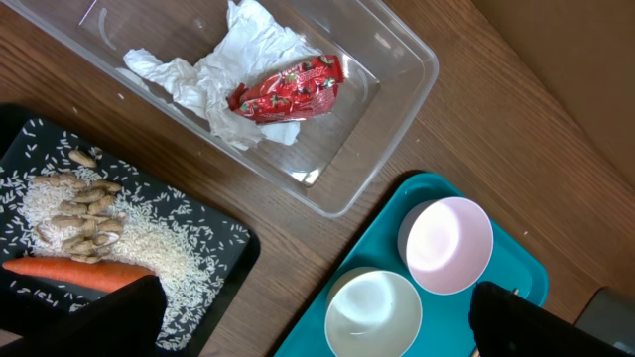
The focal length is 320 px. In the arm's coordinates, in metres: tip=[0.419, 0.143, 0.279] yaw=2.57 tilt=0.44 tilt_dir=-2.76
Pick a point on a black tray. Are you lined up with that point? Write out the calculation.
Black tray: at (34, 312)
Spot straight below the gripper: (252, 184)
Error right in the image ~ -0.219 m
Error up in the image ~ -0.125 m
Image right, in the arm's axes = (cos(yaw), sin(yaw)) = (cos(2.57), sin(2.57)) = (-0.841, 0.541)
Image up, in the arm's axes = (-sin(yaw), cos(yaw)) = (-0.541, -0.841)
Move = error right * image right + error up * image up = -0.219 * (-0.841, 0.541) + (-0.125) * (-0.541, -0.841) = (0.252, -0.013) m
New position = tip + move = (0.419, 0.143) + (0.252, -0.013) = (0.671, 0.130) m
Distance to move = sqrt(0.252**2 + (-0.013)**2) = 0.252 m
Lined up (within 0.02 m)? 0.252 >= 0.02, so no
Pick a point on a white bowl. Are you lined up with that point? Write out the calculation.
White bowl: at (373, 307)
Spot straight below the gripper: (252, 184)
Error right in the image ~ 0.148 m
Error up in the image ~ -0.159 m
Image right, in the arm's axes = (cos(yaw), sin(yaw)) = (cos(2.57), sin(2.57)) = (-0.841, 0.541)
Image up, in the arm's axes = (-sin(yaw), cos(yaw)) = (-0.541, -0.841)
Move = error right * image right + error up * image up = 0.148 * (-0.841, 0.541) + (-0.159) * (-0.541, -0.841) = (-0.038, 0.214) m
New position = tip + move = (0.419, 0.143) + (-0.038, 0.214) = (0.381, 0.357) m
Distance to move = sqrt((-0.038)**2 + 0.214**2) = 0.217 m
Lined up (within 0.02 m)? 0.217 >= 0.02, so no
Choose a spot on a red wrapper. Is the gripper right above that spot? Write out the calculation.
Red wrapper: at (294, 95)
Spot straight below the gripper: (252, 184)
Error right in the image ~ 0.037 m
Error up in the image ~ 0.093 m
Image right, in the arm's axes = (cos(yaw), sin(yaw)) = (cos(2.57), sin(2.57)) = (-0.841, 0.541)
Image up, in the arm's axes = (-sin(yaw), cos(yaw)) = (-0.541, -0.841)
Move = error right * image right + error up * image up = 0.037 * (-0.841, 0.541) + 0.093 * (-0.541, -0.841) = (-0.081, -0.058) m
New position = tip + move = (0.419, 0.143) + (-0.081, -0.058) = (0.338, 0.085) m
Distance to move = sqrt((-0.081)**2 + (-0.058)**2) = 0.100 m
Lined up (within 0.02 m)? 0.100 >= 0.02, so no
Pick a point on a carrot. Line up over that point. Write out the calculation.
Carrot: at (104, 276)
Spot straight below the gripper: (252, 184)
Error right in the image ~ -0.148 m
Error up in the image ~ -0.087 m
Image right, in the arm's axes = (cos(yaw), sin(yaw)) = (cos(2.57), sin(2.57)) = (-0.841, 0.541)
Image up, in the arm's axes = (-sin(yaw), cos(yaw)) = (-0.541, -0.841)
Move = error right * image right + error up * image up = -0.148 * (-0.841, 0.541) + (-0.087) * (-0.541, -0.841) = (0.172, -0.007) m
New position = tip + move = (0.419, 0.143) + (0.172, -0.007) = (0.591, 0.136) m
Distance to move = sqrt(0.172**2 + (-0.007)**2) = 0.172 m
Already lined up (within 0.02 m)? 0.172 >= 0.02, so no
